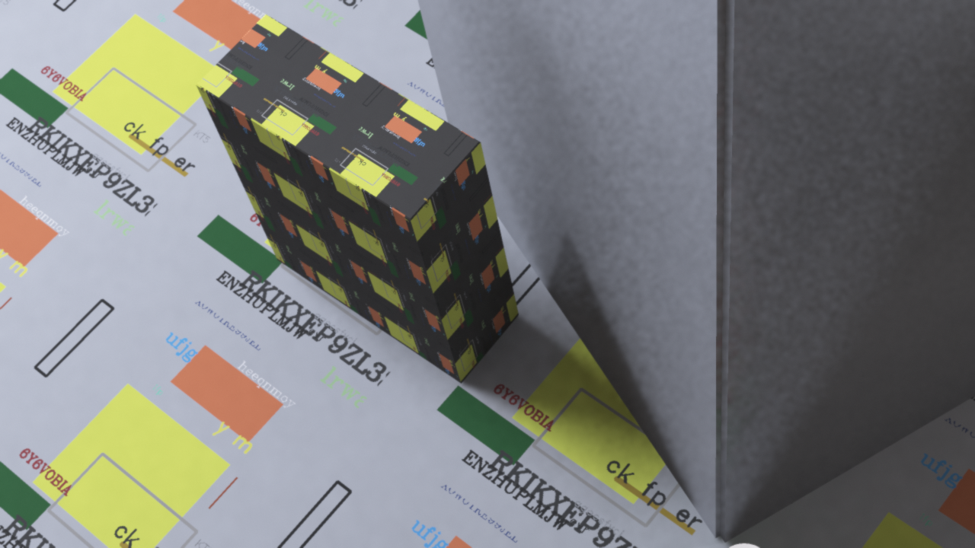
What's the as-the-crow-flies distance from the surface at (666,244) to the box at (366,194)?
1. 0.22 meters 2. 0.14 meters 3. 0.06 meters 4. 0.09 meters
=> 1.
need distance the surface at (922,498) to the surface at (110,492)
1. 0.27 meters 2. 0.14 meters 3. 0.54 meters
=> 3.
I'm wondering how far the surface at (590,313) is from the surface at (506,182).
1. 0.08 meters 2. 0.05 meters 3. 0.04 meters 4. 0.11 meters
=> 4.
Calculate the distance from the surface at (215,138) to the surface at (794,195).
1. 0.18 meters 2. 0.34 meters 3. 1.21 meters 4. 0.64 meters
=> 4.
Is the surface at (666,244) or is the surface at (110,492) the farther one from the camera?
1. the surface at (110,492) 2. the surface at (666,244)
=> 1.
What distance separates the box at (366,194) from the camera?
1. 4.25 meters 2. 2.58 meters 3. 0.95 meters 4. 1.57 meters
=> 3.
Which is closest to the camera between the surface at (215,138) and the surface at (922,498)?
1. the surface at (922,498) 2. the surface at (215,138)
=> 1.
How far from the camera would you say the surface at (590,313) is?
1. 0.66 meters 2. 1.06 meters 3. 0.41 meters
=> 2.
